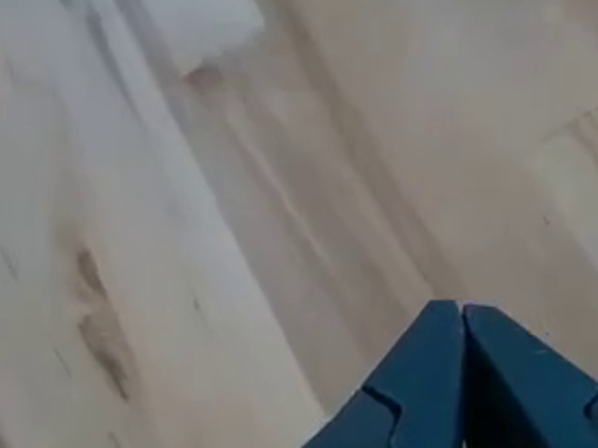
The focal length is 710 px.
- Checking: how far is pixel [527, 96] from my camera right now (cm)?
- That's 21.0 cm.
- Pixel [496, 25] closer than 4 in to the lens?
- no
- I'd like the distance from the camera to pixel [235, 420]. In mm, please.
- It's 211 mm away.
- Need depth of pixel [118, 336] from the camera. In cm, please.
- It's about 23.0 cm away.
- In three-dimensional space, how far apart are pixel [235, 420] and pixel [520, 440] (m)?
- Close to 0.151 m.
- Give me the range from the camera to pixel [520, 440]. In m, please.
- About 0.070 m from the camera.
